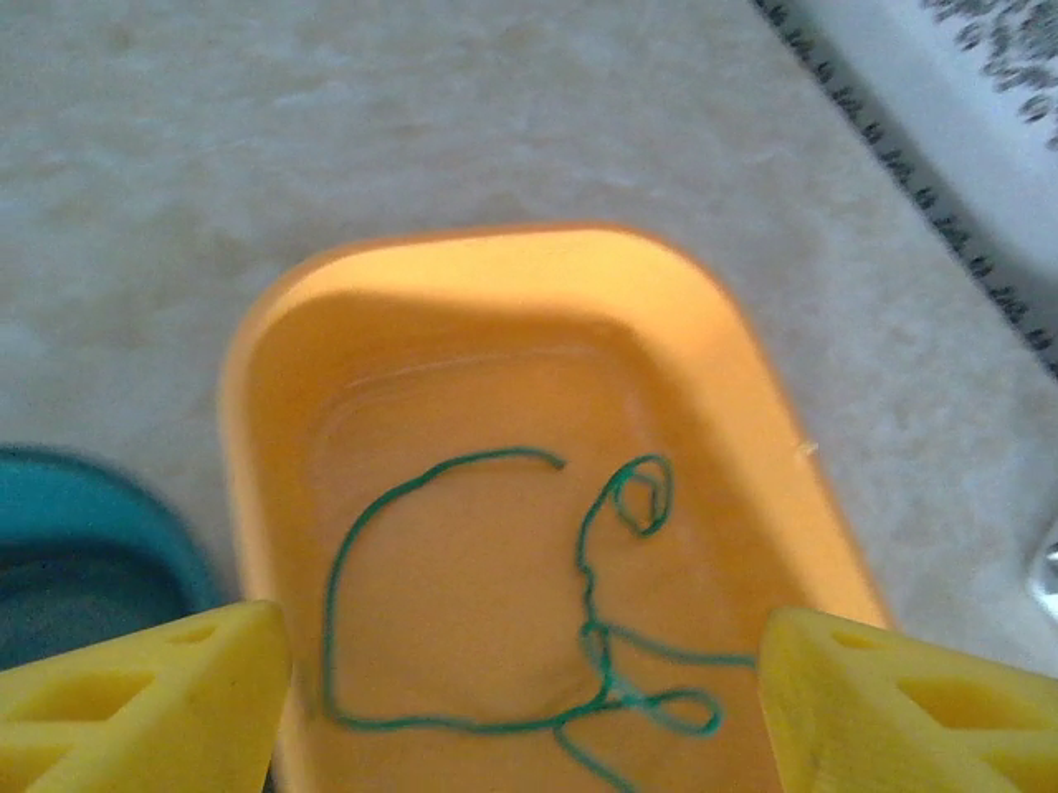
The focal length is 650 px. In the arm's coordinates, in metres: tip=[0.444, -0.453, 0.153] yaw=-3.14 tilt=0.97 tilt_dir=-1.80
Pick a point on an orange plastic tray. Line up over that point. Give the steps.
Orange plastic tray: at (399, 356)
Going straight down, the gripper lands at: (395, 689)
Gap right in the image ~ -0.011 m
Gap up in the image ~ 0.110 m
Image right, in the arm's axes = (cos(yaw), sin(yaw)) = (cos(-3.14), sin(-3.14)) = (-1.000, -0.002)
Image up, in the arm's axes = (-sin(yaw), cos(yaw)) = (0.002, -1.000)
Move = gap right * image right + gap up * image up = -0.011 * (-1.000, -0.002) + 0.110 * (0.002, -1.000) = (0.011, -0.110) m
New position = tip + move = (0.444, -0.453) + (0.011, -0.110) = (0.455, -0.563) m
Length of the move = sqrt(0.011**2 + (-0.110)**2) = 0.111 m
Lined up before the move (within 0.02 m)? 0.111 >= 0.02, so no
